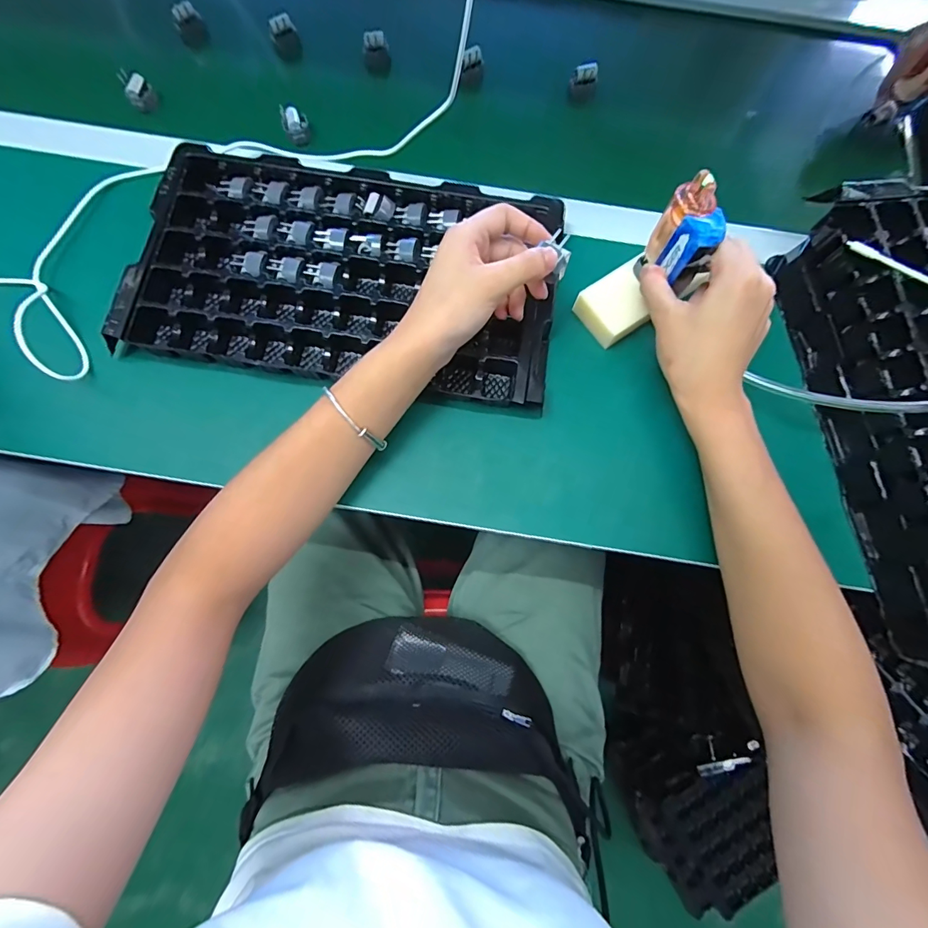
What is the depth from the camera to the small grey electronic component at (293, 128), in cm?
43.5
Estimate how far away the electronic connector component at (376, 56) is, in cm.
47.4
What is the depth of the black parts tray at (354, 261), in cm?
38.6
